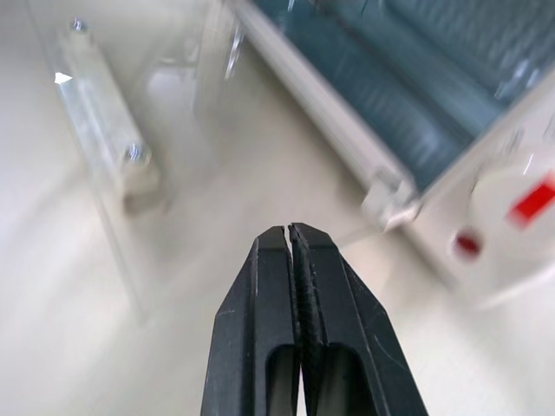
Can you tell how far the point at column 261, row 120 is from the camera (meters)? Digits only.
0.251
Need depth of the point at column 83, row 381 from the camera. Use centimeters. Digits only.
12.6
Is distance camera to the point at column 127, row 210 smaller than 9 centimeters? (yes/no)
no
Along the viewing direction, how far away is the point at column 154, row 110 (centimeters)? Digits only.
22.7
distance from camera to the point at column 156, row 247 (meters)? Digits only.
0.169
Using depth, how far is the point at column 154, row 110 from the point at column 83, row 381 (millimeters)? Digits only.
165
